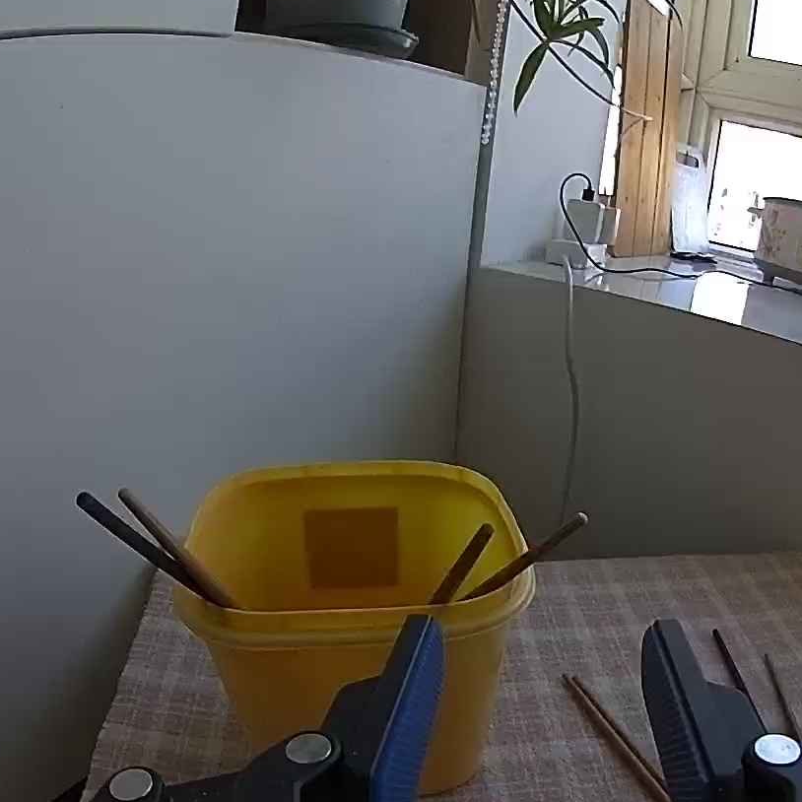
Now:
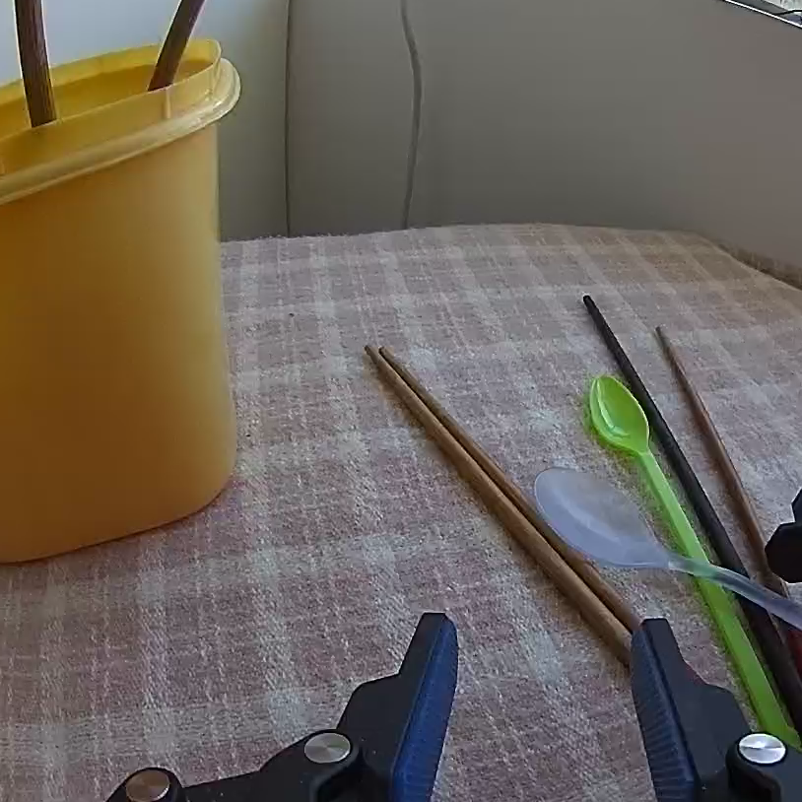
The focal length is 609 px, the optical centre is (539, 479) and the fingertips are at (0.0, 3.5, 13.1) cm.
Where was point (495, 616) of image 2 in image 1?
out of view
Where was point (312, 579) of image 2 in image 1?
out of view
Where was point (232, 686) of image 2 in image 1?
out of view
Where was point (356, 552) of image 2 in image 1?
out of view
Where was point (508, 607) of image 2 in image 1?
out of view
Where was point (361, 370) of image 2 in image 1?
[560, 693]
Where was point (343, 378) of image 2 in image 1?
[549, 698]
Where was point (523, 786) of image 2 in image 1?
out of view
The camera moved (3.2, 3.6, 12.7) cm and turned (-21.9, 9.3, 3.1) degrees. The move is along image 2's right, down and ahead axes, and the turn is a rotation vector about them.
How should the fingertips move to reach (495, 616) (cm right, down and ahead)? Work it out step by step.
In image 1: out of view, so can't triangulate
Estimated depth ≈ 18.7 cm
Right of the camera = (x − centre x) × depth ÷ focal length = (495 − 539) × 18.7 ÷ 609 = -1.4 cm
Down from the camera = (y − centre y) × depth ÷ focal length = (616 − 479) × 18.7 ÷ 609 = 4.2 cm
Offset = (right, down, depth) − fingertips = (-1.4, 4.2, 18.7) − (0.0, 3.5, 13.1) = (-1.4, 0.7, 5.6) cm
Between the fingers? no
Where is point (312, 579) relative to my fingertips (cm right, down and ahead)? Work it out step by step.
In image 1: out of view, so can't triangulate
Estimated depth ≈ 18.2 cm
Right of the camera ≈ -7.2 cm
Down from the camera ≈ 3.2 cm
Offset = (right, down, depth) − fingertips = (-7.2, 3.2, 18.2) − (0.0, 3.5, 13.1) = (-7.2, -0.3, 5.1) cm
Between the fingers? no
